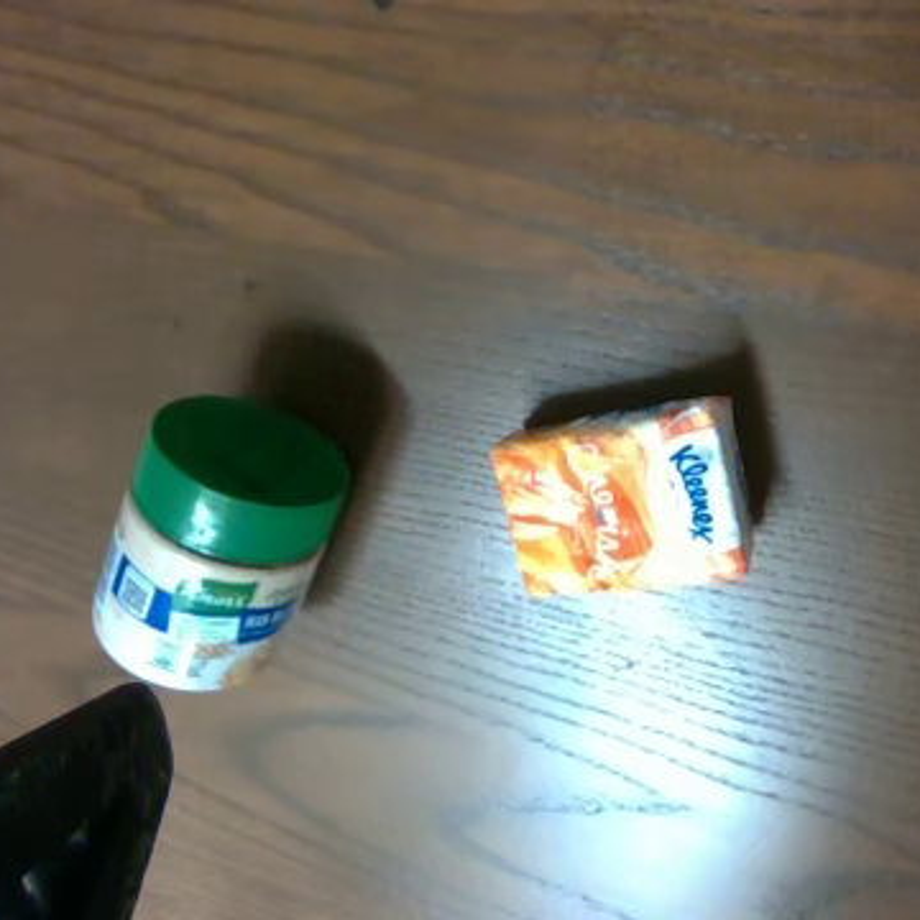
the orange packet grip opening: 0.051m.
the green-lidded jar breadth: 0.061m.
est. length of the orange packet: 0.074m.
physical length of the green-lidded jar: 0.098m.
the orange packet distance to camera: 0.244m.
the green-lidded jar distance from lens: 0.256m.
